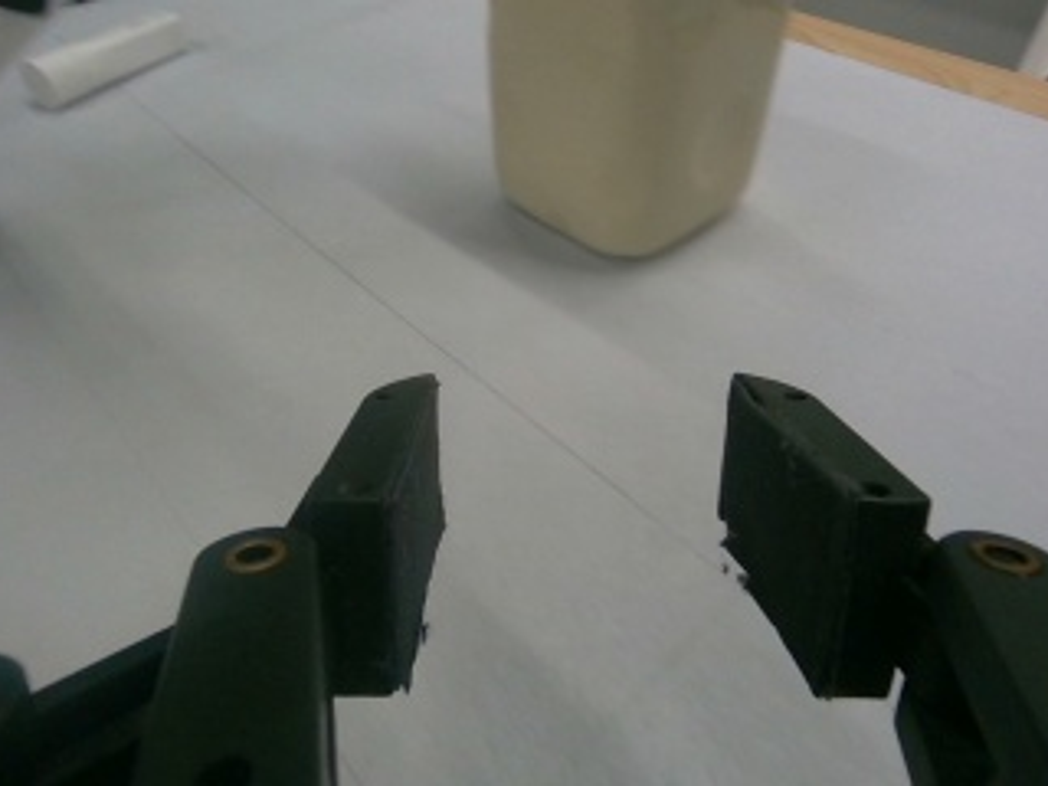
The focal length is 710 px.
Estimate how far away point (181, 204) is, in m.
0.298
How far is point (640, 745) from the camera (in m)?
0.148
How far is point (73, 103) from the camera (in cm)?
36.5
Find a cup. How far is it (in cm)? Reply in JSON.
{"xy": [630, 112], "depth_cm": 21.1}
